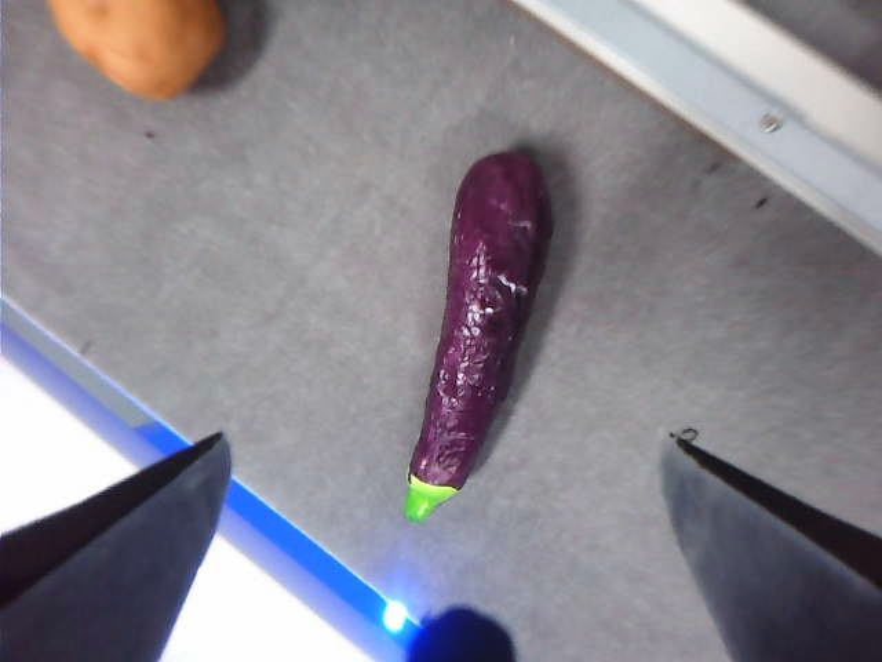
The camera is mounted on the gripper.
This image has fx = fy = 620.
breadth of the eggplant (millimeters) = 34
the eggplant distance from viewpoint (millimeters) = 256
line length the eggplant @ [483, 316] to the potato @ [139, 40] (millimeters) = 174
